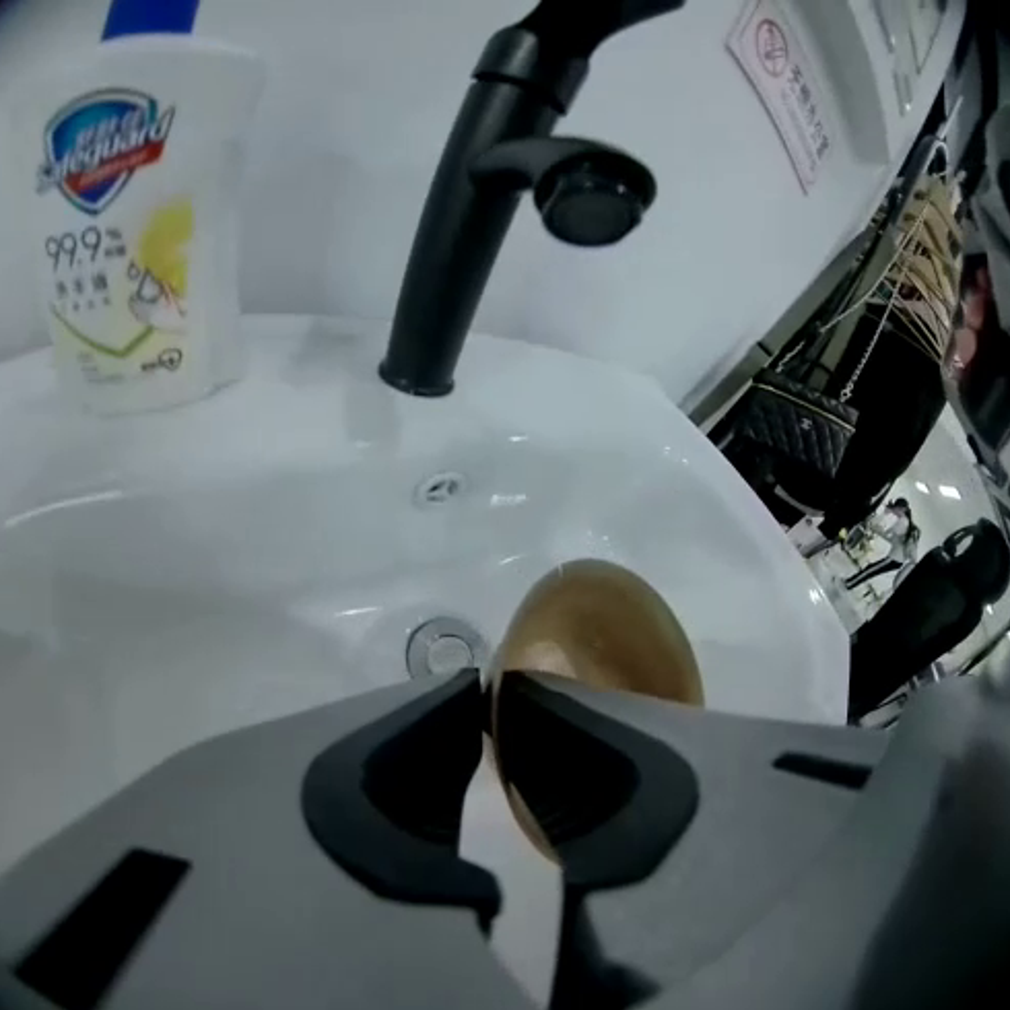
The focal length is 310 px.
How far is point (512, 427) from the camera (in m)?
0.187
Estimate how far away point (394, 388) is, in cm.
15.6
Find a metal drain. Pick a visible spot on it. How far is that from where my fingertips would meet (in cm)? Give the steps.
Where the fingertips would meet: pixel (511, 666), depth ≈ 11.0 cm
Metal drain: pixel (446, 648), depth ≈ 22.3 cm
Forward = object depth - fingertip depth = 22.3 - 11.0 = 11.3 cm
Right of the fingertips ≈ -4.1 cm
Down from the fingertips ≈ 4.1 cm
Total distance = √(forward² + right² + down²) = √(11.3² + (-4.1)² + 4.1²) = 12.7 cm
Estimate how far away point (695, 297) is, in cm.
28.4
